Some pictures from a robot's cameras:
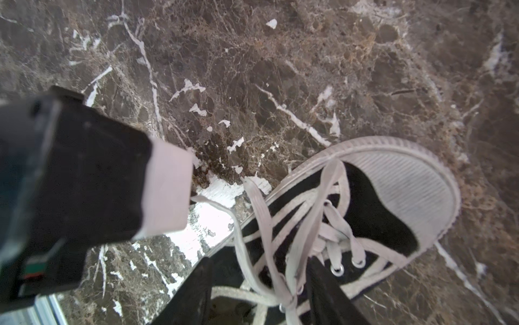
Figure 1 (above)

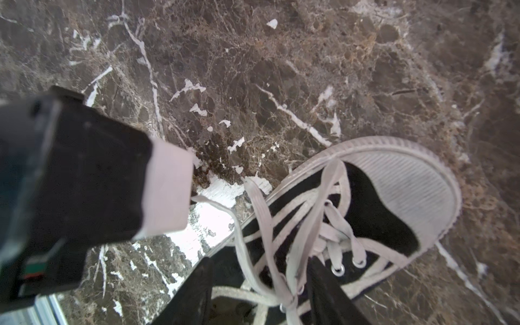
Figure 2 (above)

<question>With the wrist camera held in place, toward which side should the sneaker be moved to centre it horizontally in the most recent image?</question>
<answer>left</answer>
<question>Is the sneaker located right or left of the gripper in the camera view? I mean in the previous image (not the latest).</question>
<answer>right</answer>
